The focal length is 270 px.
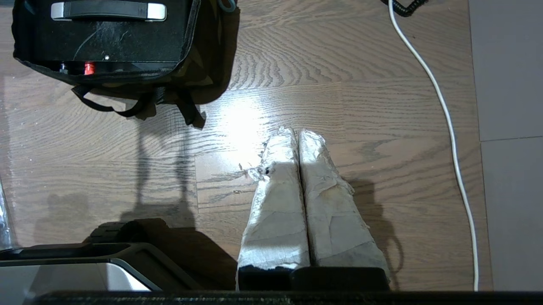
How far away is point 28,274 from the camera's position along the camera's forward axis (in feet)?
1.12

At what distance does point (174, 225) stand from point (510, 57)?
0.73m

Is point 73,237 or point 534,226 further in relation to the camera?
point 73,237

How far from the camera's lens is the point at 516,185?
48.8cm

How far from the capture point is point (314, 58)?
1.946 ft

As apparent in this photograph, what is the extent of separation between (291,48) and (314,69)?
0.228 ft

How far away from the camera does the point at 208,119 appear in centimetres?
60.3

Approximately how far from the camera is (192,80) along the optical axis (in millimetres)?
504

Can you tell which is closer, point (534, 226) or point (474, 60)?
point (534, 226)

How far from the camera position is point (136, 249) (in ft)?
1.25

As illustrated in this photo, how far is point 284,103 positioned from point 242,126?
0.343ft

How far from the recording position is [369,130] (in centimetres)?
57.9

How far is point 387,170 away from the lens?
1.886 ft

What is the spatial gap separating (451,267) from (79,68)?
821 mm

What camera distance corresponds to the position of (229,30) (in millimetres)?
605

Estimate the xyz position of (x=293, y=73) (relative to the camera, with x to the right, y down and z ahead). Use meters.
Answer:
(0.048, -0.182, 0.595)

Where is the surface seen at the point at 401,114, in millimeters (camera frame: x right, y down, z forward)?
(276, -89, 576)

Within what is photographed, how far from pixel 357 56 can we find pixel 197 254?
21.90 inches

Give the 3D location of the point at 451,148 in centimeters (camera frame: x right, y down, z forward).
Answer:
(37.8, -1.6, 56.7)

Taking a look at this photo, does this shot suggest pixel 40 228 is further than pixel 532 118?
Yes

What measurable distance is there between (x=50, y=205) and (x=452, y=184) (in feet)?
2.91
